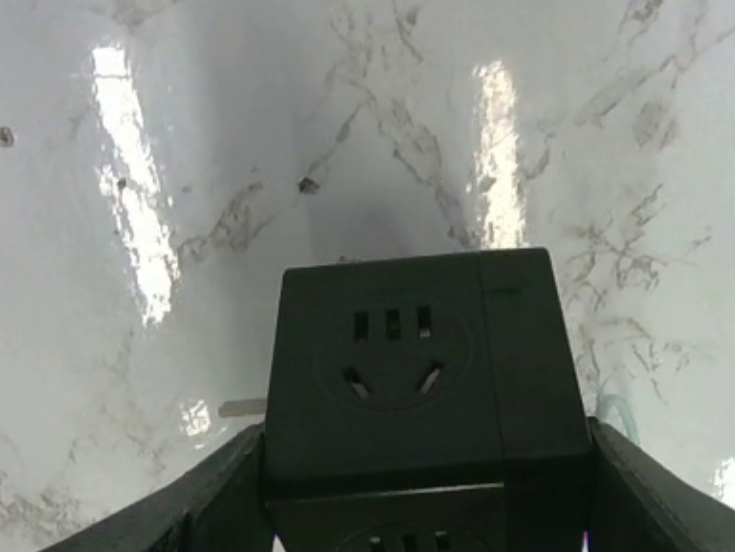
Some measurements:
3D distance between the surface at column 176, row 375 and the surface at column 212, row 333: 1.6 centimetres
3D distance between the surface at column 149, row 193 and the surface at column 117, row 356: 4.5 centimetres
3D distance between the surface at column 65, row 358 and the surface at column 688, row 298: 17.7 centimetres
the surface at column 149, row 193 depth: 19.2 centimetres
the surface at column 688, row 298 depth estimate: 21.8 centimetres
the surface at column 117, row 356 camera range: 20.3 centimetres
